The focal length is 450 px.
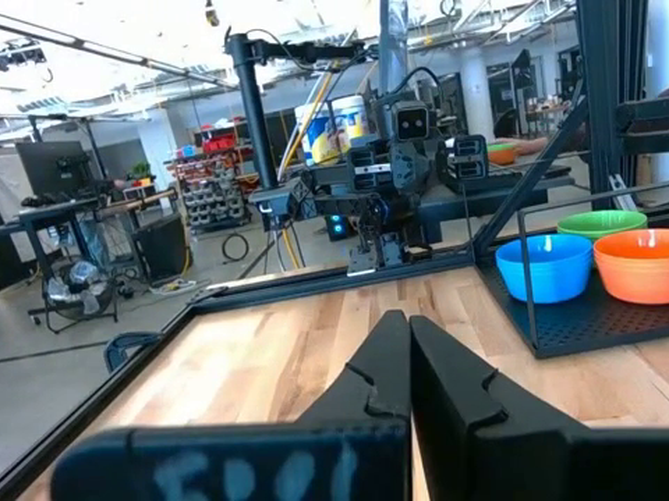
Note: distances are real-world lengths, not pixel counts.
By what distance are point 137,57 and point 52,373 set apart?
2.772 m

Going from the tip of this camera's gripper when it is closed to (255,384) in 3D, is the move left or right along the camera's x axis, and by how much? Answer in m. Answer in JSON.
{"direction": "left", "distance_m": 0.096}

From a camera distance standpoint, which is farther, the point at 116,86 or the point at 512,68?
the point at 116,86

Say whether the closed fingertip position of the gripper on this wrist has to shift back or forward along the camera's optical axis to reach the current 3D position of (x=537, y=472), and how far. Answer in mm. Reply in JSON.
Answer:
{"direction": "back", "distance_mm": 66}

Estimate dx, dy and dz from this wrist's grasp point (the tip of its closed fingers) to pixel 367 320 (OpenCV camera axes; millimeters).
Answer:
(19, 61, 409)

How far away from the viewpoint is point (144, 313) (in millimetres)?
3313

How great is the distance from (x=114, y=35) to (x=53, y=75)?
78.1cm

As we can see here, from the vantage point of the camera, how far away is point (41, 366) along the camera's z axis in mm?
2868

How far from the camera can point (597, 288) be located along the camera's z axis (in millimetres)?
459

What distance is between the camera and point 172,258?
4.170 m

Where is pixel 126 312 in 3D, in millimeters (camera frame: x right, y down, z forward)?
(-1519, 457, 3434)

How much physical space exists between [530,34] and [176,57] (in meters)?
3.093

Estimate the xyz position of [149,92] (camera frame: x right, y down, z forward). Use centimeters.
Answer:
(-172.8, -149.3, 440.6)

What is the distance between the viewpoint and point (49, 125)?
4.430 metres

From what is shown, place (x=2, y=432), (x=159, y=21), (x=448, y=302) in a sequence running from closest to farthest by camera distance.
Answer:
1. (x=448, y=302)
2. (x=2, y=432)
3. (x=159, y=21)

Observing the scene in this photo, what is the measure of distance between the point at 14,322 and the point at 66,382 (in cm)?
158.7

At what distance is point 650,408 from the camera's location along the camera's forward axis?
0.957ft

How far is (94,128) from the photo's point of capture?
14.510 feet

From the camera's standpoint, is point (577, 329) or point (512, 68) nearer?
point (577, 329)

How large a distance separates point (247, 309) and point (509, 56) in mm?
3718

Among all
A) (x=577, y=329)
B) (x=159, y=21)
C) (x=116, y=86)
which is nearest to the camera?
(x=577, y=329)

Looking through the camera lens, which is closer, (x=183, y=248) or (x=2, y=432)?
(x=2, y=432)

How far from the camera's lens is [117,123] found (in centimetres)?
447.4

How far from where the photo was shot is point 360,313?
54.0 cm

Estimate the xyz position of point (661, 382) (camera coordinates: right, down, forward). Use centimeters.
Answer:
(24.1, 9.7, 31.0)

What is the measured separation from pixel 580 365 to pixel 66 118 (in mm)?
5026

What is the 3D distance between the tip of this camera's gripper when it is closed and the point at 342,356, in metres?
0.361
